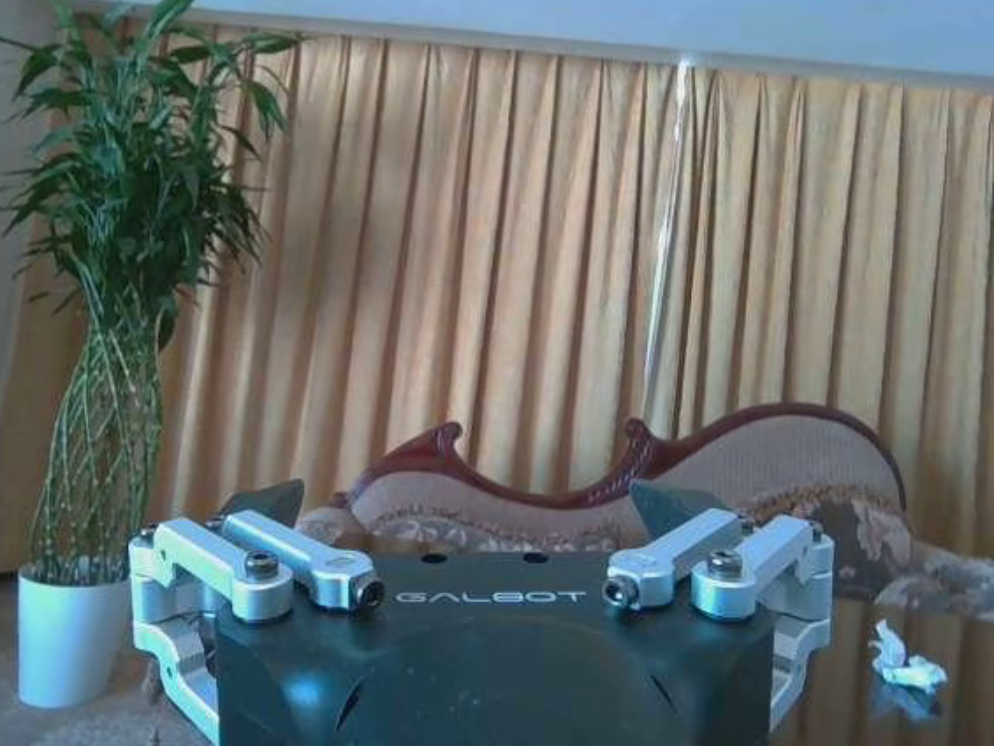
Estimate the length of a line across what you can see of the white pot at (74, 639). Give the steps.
Physical span ≈ 34.0 cm
Edges: (74, 586), (74, 704)
Span in the image = 704 − 586 = 118 px
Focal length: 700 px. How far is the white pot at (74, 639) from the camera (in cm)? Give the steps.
Distance = focal length × physical span ÷ span in the image = 700 × 34.0 ÷ 118 = 201.7 cm
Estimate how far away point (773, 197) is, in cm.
266.8
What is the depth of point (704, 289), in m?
2.65
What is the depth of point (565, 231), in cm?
266.8
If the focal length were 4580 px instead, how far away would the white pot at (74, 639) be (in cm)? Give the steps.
Distance = focal length × physical span ÷ span in the image = 4580 × 34.0 ÷ 118 = 1319.7 cm
